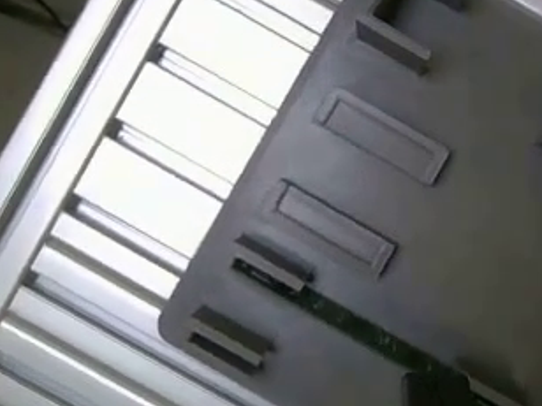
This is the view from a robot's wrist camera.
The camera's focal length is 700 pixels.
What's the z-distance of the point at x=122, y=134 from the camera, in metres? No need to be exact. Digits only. 0.33
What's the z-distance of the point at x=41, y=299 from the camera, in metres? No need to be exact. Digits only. 0.34
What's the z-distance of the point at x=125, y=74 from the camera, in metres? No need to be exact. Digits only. 0.33
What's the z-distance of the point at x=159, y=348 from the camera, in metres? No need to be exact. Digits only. 0.33
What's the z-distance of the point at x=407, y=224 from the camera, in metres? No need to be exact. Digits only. 0.30
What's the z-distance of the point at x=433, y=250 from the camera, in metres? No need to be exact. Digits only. 0.30
